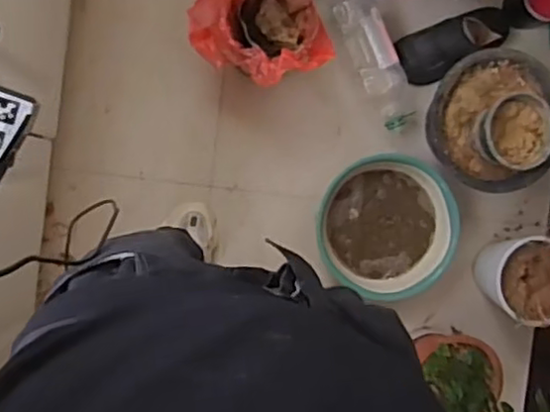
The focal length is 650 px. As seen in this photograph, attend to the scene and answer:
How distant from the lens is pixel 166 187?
1465mm

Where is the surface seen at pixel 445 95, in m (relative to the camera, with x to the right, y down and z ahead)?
(0.339, -0.220, 1.288)

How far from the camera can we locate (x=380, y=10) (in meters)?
1.43

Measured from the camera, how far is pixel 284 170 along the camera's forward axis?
1.50 m

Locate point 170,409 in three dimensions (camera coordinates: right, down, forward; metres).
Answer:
(-0.046, 0.089, 0.290)

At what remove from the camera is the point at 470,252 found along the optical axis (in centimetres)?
154.2

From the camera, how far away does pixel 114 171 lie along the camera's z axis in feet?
4.72

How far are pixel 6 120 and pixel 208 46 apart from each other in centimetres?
94.9

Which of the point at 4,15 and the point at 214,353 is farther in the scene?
the point at 4,15

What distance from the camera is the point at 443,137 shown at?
51.23 inches

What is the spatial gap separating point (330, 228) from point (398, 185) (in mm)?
186

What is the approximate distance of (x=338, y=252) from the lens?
1.44 metres

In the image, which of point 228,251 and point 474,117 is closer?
point 474,117

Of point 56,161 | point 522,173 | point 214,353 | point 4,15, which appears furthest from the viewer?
point 56,161

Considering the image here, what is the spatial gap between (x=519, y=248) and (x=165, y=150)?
788 mm

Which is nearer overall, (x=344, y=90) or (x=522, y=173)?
(x=522, y=173)

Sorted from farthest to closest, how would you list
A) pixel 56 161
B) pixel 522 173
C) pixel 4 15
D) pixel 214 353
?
pixel 56 161, pixel 522 173, pixel 4 15, pixel 214 353

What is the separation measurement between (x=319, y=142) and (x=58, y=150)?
567 mm

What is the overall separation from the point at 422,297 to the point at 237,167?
0.52 m

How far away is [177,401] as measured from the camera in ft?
0.98

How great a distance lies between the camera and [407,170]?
4.782 feet

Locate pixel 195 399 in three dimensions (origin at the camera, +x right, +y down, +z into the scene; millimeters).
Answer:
(-36, 89, 303)

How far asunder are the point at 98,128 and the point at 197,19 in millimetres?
347
